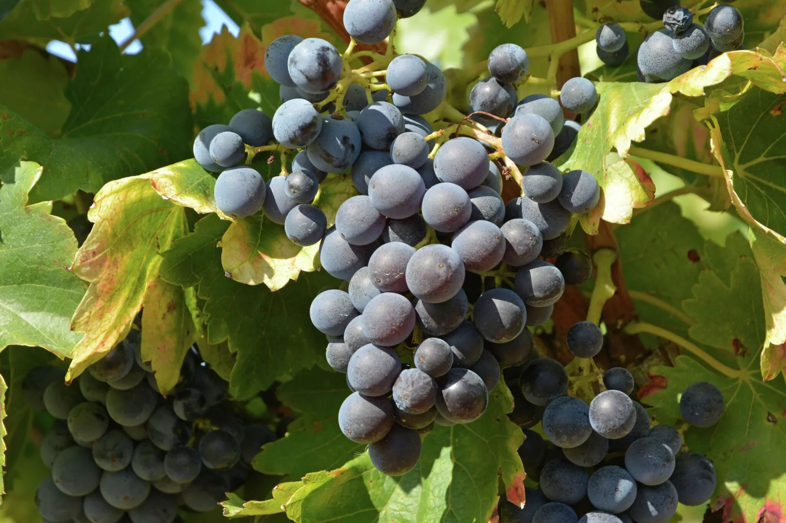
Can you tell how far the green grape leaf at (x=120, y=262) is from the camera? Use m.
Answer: 0.327
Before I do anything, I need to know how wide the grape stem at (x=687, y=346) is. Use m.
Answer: 0.003
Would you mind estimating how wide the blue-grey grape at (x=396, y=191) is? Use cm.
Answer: 1.4
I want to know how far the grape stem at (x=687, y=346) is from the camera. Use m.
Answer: 0.375
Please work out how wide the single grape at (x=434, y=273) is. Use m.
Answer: 0.015
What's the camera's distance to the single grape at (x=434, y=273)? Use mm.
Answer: 278
